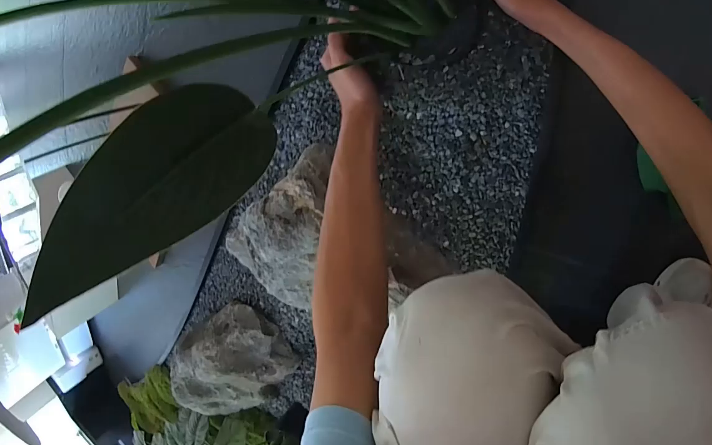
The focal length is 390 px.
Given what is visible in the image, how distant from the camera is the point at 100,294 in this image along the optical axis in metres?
1.09

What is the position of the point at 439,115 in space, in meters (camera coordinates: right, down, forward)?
(0.103, -0.137, 0.467)

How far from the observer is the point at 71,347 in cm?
145.1

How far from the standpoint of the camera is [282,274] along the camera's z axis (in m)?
0.55

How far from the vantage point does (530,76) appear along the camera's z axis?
40.3 cm

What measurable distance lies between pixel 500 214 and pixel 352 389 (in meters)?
0.31

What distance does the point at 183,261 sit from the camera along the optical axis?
92.0 cm

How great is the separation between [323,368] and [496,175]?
1.047 feet

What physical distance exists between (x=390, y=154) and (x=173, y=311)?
2.703ft

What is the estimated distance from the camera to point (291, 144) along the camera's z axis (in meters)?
0.59

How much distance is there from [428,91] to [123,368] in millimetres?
1858

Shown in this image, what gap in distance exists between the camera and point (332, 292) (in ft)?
1.15

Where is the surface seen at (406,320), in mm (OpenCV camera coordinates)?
(30, 58, 221)

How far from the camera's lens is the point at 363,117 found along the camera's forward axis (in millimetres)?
429

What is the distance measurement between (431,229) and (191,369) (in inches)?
23.25

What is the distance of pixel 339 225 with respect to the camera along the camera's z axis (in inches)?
15.26

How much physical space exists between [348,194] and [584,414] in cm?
31.5

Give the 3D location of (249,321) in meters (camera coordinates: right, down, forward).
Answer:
(-0.202, 0.182, 0.684)
